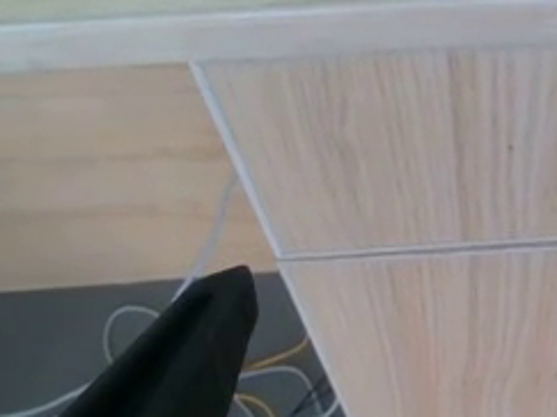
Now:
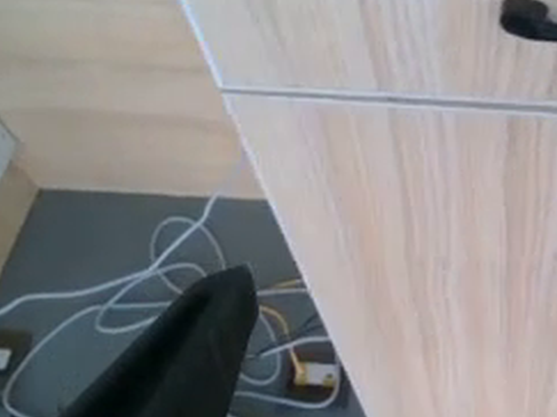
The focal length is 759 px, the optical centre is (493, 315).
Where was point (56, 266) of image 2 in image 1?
[2, 381]
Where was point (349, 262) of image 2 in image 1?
[398, 391]
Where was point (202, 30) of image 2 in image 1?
[266, 209]
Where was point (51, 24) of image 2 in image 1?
out of view
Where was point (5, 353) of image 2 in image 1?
out of view
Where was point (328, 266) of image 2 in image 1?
[374, 398]
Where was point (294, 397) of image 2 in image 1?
out of view
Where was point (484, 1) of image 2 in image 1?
out of view
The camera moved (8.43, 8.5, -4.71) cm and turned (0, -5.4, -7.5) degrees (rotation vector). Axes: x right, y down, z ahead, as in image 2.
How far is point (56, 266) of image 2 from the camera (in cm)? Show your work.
In image 1: (2, 381)
Lens distortion: small
Without the rotation = (2, 381) rotated by (0, 5.4, 7.5) degrees = (94, 321)
Shift in y = 321 - 266 = 55 px
Pixels from centre = 321 - 315 = 6 px
Depth = (focal length * move down - pixels from centre * move ahead) / shift = (759 * 8.5 - 6 * (-4.71)) / 55 = (6451.5 - (-28.26)) / 55 = 6479.76 / 55 = 117.8 cm
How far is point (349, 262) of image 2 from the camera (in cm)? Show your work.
In image 1: (398, 391)
Lens distortion: small
Without the rotation = (398, 391) rotated by (0, 5.4, 7.5) degrees = (461, 382)
Shift in y = 382 - 262 = 120 px
Pixels from centre = 382 - 315 = 67 px
Depth = (focal length * move down - pixels from centre * move ahead) / shift = (759 * 8.5 - 67 * (-4.71)) / 120 = (6451.5 - (-315.57)) / 120 = 6767.07 / 120 = 56.4 cm
